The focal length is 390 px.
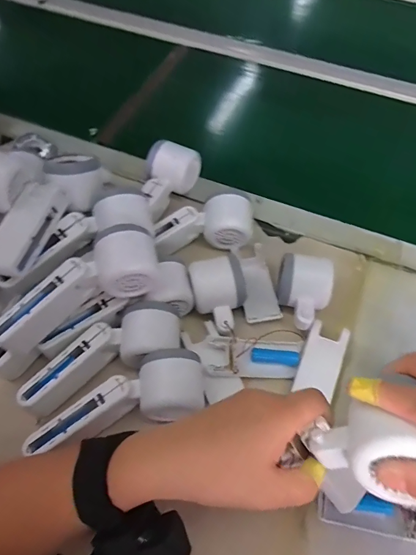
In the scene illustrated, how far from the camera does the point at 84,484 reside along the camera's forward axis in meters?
0.252

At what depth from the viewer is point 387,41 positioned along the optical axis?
1419 millimetres

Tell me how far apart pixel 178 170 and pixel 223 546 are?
396 millimetres

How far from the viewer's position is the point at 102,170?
0.438m

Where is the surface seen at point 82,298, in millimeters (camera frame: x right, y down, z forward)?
(-121, 21, 382)

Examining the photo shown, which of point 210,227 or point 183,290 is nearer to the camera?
point 183,290

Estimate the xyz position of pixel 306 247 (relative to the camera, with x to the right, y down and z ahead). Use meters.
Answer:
(0.121, -0.037, 0.479)

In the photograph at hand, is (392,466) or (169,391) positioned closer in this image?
(392,466)

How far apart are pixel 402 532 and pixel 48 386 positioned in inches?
13.04

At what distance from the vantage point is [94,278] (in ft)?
1.223

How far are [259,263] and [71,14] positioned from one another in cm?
202.7

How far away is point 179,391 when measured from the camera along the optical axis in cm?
34.6

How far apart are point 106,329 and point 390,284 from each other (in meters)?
0.320

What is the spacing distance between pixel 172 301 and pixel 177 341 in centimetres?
4.0

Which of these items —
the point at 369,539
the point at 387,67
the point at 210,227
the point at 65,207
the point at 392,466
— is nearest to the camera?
the point at 392,466

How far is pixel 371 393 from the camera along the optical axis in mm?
219

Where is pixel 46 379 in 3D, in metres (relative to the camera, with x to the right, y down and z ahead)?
(-0.147, 0.093, 0.359)

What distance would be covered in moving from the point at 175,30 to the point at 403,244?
2.120m

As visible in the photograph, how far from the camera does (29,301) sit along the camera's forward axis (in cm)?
35.3

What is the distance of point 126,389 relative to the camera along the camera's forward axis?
352mm

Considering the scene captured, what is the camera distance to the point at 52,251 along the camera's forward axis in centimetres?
38.2

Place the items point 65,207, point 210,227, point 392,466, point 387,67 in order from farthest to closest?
point 387,67, point 210,227, point 65,207, point 392,466

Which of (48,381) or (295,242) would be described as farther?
(295,242)
